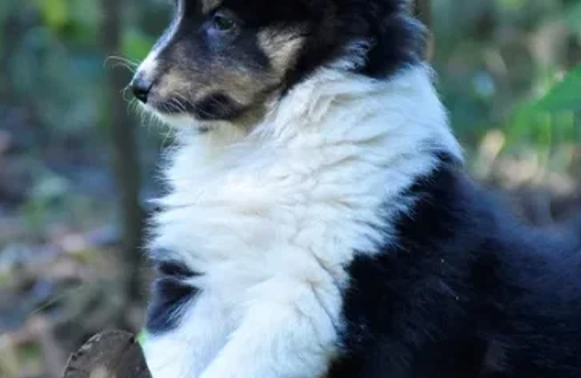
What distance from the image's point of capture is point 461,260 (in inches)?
119

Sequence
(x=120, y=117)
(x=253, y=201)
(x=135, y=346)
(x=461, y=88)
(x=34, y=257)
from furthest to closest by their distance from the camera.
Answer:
(x=461, y=88) → (x=34, y=257) → (x=120, y=117) → (x=253, y=201) → (x=135, y=346)

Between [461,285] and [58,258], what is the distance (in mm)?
4243

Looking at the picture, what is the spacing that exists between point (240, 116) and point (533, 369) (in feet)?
2.73

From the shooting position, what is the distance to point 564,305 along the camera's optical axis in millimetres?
3266

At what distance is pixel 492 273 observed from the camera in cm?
311

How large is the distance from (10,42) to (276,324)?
22.7ft

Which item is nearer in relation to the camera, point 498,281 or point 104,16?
point 498,281

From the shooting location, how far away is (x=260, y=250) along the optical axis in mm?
2988

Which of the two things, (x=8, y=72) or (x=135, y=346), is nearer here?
(x=135, y=346)

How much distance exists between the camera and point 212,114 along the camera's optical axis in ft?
10.4

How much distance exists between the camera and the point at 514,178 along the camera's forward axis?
7.72 m

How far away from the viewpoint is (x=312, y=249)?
2.89 metres

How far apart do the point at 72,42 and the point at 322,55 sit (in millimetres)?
5958

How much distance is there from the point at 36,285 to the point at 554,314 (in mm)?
3959

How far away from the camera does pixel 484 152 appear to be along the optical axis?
8012 millimetres

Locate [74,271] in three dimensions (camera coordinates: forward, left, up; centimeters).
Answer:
(680, 101, -38)

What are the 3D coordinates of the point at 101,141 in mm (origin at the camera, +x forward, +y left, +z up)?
(9009, 1160, 291)

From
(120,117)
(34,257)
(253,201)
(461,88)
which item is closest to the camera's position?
(253,201)

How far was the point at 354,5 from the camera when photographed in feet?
10.4

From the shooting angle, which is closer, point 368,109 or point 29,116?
point 368,109

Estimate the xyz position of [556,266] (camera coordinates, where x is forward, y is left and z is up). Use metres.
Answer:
(3.35, -0.60, -0.18)

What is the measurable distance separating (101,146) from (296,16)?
5941mm
